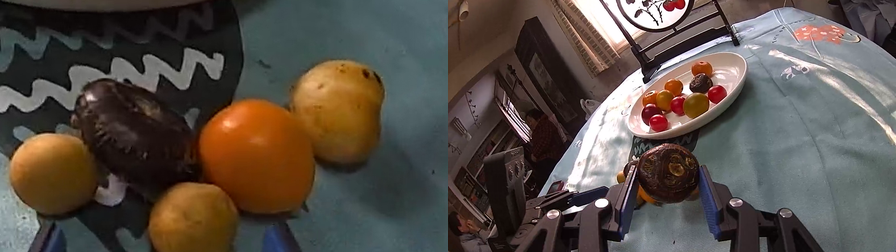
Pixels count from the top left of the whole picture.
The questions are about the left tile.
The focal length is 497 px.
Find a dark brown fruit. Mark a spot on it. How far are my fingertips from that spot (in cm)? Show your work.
Where the fingertips would meet: pixel (161, 235), depth ≈ 13.1 cm
Dark brown fruit: pixel (134, 131), depth ≈ 14.8 cm
Forward = object depth - fingertip depth = 14.8 - 13.1 = 1.7 cm
Right of the fingertips ≈ -0.8 cm
Down from the fingertips ≈ -2.7 cm
Straight-line distance = √(forward² + right² + down²) = √(1.7² + (-0.8)² + (-2.7)²) = 3.3 cm
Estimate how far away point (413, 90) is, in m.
0.217
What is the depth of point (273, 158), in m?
0.149
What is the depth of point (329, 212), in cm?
16.8
